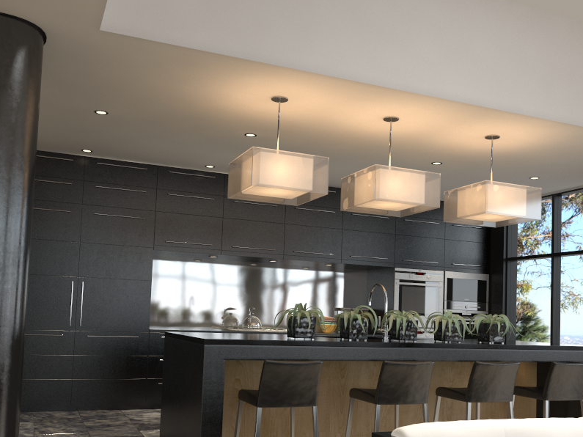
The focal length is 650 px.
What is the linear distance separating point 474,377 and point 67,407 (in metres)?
4.02

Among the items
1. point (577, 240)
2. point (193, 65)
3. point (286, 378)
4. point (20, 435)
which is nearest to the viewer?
point (286, 378)

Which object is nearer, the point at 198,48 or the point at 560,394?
the point at 198,48

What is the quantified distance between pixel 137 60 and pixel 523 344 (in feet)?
10.9

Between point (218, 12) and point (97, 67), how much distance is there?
886 mm

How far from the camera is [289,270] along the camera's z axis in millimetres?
7970

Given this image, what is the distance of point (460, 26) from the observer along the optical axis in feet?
15.1

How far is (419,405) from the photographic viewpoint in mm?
4769

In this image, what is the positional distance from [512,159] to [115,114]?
3.52 meters

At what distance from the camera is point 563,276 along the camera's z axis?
7.23 m

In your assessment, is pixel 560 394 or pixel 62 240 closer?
pixel 560 394

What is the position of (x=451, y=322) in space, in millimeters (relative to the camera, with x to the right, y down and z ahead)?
(1132, 733, 4506)

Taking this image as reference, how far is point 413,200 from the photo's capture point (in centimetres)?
464

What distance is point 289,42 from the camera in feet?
13.4

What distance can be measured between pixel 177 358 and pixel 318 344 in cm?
101

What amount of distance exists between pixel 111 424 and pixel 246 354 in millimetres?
2459

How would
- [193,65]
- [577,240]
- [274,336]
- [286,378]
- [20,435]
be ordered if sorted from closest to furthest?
1. [286,378]
2. [193,65]
3. [274,336]
4. [20,435]
5. [577,240]

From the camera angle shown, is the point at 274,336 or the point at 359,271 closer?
the point at 274,336

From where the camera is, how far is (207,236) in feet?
22.7

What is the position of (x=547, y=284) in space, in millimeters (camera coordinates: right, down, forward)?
(2993, 764, 7447)

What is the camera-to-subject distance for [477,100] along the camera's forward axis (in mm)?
4601

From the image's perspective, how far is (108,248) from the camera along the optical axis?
6540 mm

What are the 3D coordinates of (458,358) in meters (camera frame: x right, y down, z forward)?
(1.13, 0.94, 4.27)
